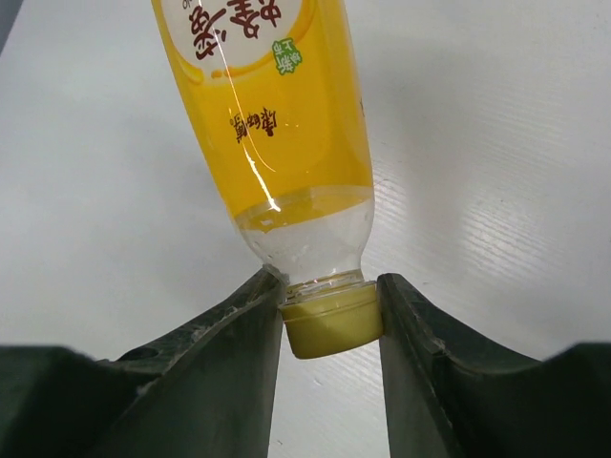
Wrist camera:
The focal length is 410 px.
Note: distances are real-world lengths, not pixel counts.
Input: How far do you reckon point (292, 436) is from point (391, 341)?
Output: 23.9 centimeters
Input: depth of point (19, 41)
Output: 54.4 centimeters
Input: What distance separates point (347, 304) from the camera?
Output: 11.9 centimeters
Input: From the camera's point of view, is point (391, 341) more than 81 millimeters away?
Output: yes
